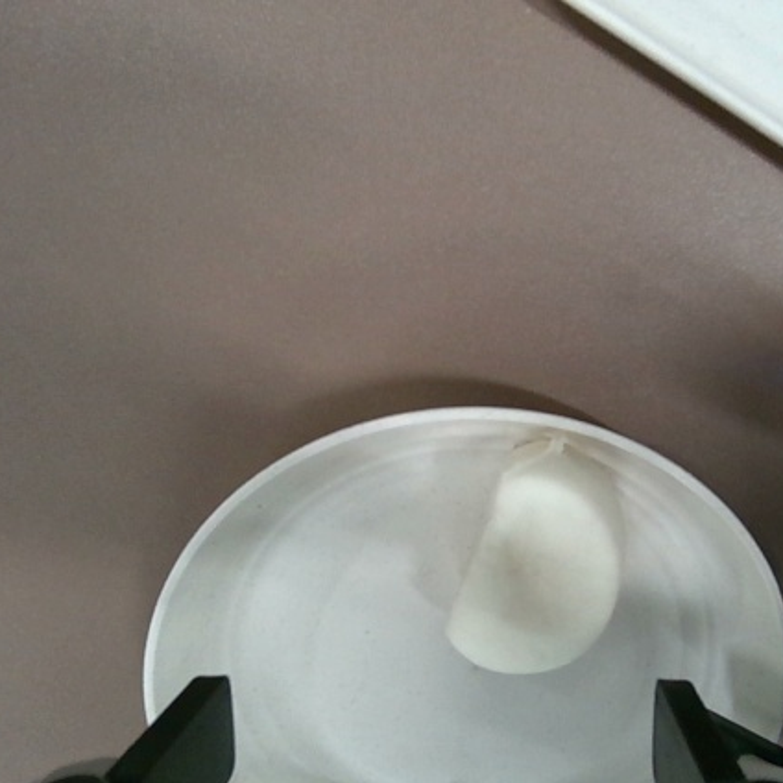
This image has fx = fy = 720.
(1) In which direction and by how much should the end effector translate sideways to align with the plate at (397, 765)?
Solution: Maybe 2.1 cm to the left.
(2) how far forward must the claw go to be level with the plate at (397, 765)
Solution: Close to 8.0 cm.
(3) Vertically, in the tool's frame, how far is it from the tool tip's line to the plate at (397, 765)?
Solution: 5.5 cm down in the wrist view.
